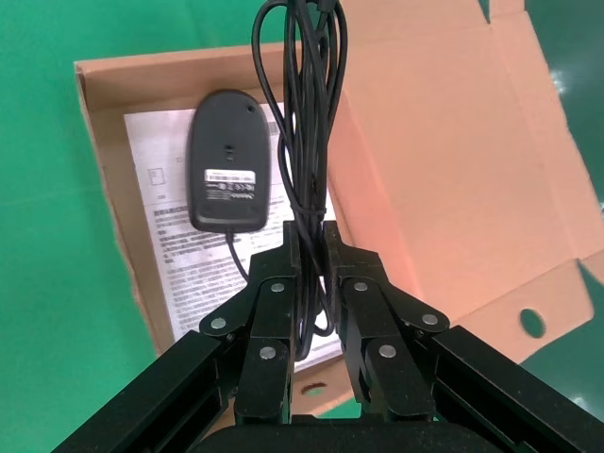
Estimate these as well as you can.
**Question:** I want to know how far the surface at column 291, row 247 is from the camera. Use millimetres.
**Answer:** 139 millimetres.

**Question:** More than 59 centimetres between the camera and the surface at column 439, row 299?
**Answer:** No.

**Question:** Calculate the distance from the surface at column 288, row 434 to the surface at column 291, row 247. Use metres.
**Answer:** 0.079 metres.

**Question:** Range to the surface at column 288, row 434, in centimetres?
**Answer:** 6.5 centimetres.

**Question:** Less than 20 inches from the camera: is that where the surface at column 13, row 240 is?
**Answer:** Yes.

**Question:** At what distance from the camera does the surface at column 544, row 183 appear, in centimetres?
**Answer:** 37.8 centimetres.

